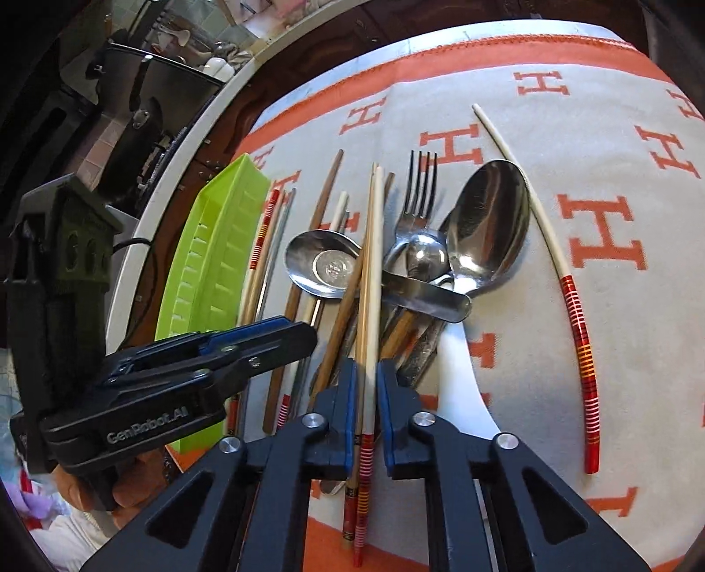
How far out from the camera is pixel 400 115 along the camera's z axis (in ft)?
0.600

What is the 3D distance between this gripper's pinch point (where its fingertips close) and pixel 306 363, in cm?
4.4

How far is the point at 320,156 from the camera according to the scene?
8.65 inches

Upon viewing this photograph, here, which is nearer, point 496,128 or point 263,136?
point 496,128

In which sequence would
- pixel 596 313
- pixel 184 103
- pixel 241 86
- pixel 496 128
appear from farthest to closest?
pixel 184 103, pixel 241 86, pixel 496 128, pixel 596 313

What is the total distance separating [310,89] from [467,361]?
0.456m

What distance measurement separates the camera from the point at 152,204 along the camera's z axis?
0.362 meters

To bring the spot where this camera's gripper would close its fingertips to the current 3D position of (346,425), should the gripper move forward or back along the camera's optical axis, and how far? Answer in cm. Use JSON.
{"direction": "back", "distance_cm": 4.8}

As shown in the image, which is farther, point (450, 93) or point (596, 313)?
point (450, 93)

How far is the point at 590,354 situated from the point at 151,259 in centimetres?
59.0

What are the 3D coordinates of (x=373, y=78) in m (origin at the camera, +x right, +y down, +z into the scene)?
(0.011, -0.260, 0.233)

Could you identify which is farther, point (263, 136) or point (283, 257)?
point (263, 136)

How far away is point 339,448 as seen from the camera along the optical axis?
0.071 meters

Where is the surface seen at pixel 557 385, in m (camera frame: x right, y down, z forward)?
(0.077, 0.033, 0.084)

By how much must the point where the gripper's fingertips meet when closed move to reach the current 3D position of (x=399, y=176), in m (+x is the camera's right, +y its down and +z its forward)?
(0.022, -0.118, 0.032)

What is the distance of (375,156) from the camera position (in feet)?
0.589

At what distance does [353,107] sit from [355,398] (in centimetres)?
27.0

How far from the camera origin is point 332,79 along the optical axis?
30.1 cm

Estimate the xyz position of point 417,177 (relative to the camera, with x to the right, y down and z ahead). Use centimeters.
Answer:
(3.3, -7.6, 15.1)

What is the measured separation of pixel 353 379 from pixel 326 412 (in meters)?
0.022

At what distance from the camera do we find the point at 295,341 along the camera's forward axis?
0.125 metres

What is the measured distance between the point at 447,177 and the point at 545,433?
14.2 centimetres

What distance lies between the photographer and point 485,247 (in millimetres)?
101

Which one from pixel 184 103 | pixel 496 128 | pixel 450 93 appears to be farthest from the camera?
pixel 184 103

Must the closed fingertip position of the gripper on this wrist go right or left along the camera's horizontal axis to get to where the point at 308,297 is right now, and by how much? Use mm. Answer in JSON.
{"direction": "left", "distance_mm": 37}

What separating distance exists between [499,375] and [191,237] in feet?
1.144

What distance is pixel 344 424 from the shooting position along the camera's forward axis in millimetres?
81
